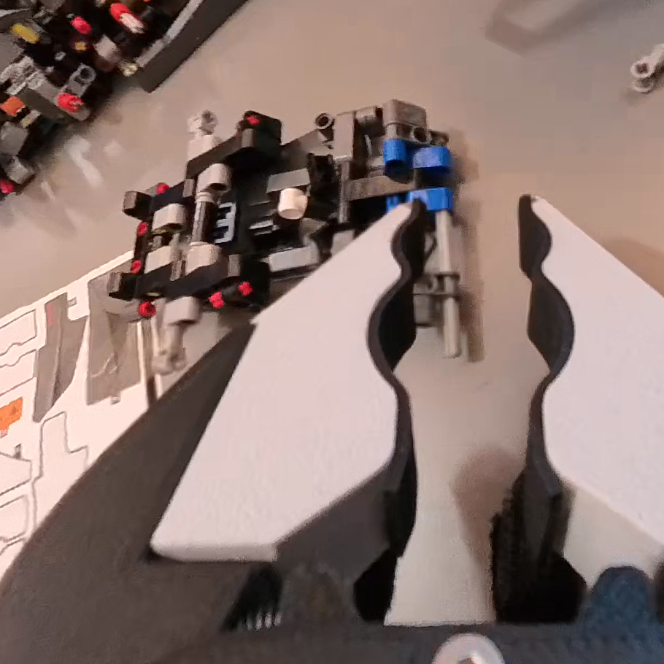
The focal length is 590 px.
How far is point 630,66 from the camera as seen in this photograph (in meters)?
0.168

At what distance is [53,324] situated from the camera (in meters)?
0.276

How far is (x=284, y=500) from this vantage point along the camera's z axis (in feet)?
0.240

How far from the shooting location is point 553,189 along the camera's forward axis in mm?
175

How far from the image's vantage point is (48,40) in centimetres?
29.6

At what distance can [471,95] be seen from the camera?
20.2cm

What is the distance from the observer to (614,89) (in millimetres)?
173

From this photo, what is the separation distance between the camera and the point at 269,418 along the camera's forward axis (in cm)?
8.3
